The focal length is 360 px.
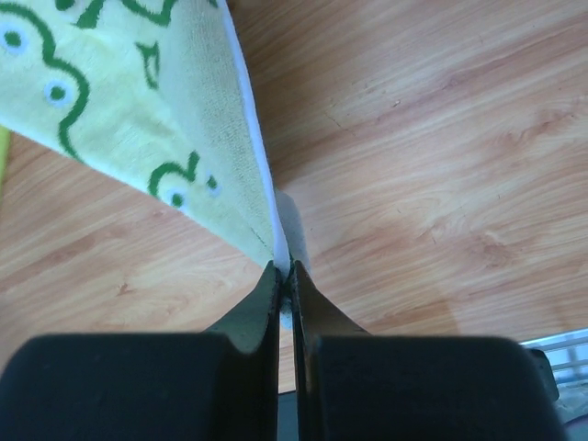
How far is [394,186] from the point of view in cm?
27.9

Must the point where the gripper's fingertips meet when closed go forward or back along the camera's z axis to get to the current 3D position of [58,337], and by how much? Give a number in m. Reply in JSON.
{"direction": "back", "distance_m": 0.115}

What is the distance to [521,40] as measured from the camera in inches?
8.67

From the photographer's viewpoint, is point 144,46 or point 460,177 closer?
point 144,46

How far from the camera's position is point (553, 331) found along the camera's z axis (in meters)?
0.33

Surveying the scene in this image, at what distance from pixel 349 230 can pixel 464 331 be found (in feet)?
0.52

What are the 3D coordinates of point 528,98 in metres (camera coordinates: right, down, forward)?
(0.160, -0.081, 0.236)

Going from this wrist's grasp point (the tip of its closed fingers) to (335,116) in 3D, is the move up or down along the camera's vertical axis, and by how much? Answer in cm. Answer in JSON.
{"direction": "up", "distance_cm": 9.5}

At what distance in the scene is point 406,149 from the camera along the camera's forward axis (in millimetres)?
264

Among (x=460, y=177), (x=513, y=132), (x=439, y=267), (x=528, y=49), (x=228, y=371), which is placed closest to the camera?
(x=228, y=371)

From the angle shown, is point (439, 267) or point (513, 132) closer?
point (513, 132)

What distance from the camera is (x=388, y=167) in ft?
0.90

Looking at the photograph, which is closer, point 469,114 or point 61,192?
point 469,114

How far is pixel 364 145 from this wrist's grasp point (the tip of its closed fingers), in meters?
0.15

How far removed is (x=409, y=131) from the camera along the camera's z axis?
25.7 centimetres

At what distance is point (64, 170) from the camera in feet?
1.03

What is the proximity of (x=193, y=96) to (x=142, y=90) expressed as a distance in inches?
1.80

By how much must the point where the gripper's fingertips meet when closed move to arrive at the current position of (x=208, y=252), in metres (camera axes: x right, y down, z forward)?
(-0.076, 0.011, 0.187)

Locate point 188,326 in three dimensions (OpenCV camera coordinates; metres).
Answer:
(-0.111, 0.119, 0.391)

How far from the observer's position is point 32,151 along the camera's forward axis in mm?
308

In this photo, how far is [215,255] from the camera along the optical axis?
33.8 cm

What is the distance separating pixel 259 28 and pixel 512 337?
1.152ft

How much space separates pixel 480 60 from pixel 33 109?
30.2cm

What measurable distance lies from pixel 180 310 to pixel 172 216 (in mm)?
117

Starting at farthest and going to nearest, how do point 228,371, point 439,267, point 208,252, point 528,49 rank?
point 208,252 > point 439,267 > point 528,49 > point 228,371

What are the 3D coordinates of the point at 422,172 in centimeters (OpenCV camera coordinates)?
(10.1, -3.6, 27.1)

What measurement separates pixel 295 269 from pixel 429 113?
179mm
